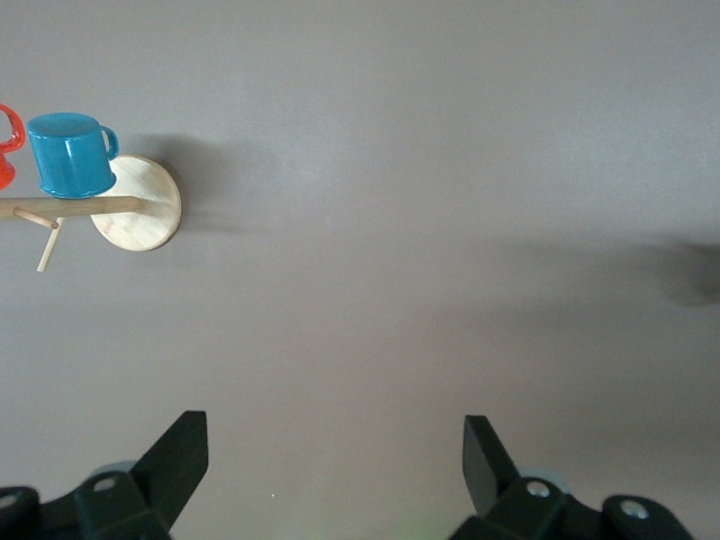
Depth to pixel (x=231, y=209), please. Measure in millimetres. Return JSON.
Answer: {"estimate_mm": 596}
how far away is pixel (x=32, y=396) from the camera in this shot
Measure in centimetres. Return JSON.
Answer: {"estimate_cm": 67.5}
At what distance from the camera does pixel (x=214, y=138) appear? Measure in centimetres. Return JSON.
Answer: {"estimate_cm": 58.0}
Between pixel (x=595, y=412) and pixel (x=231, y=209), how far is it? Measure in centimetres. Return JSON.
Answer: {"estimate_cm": 58.1}
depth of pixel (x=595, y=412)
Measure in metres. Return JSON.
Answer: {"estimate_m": 0.608}
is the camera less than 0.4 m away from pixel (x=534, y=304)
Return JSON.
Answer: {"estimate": false}
